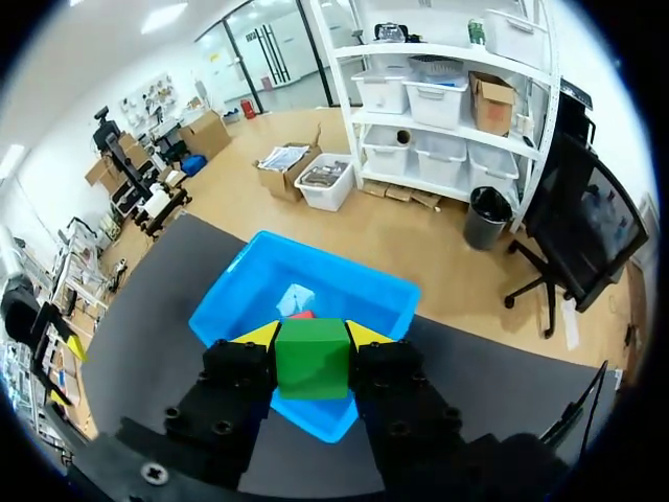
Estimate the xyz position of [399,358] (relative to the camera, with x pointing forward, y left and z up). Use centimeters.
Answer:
(7.3, -3.0, -4.3)

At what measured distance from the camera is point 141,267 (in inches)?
17.82

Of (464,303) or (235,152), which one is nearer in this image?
(464,303)

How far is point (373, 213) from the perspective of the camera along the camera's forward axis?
1352 millimetres

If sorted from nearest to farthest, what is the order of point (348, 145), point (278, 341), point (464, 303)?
point (278, 341), point (464, 303), point (348, 145)

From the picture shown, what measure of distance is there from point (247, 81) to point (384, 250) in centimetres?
367.9

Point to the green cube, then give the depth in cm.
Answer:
[312,359], 9.0 cm

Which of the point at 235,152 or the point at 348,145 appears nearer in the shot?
the point at 348,145

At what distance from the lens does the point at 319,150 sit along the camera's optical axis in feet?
5.178

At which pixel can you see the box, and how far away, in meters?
(252, 299), 0.314 meters

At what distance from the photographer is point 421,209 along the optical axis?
127.0cm

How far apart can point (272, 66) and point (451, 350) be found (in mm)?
3882

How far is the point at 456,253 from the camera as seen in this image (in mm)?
1029

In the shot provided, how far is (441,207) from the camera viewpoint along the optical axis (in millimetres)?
1236

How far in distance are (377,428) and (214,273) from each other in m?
0.388

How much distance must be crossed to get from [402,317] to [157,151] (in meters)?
3.872

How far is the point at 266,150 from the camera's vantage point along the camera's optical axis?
2.293 metres

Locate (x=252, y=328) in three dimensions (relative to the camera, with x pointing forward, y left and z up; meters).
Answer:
(0.287, 0.098, -0.120)

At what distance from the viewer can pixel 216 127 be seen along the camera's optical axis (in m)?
2.605

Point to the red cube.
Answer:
(304, 315)
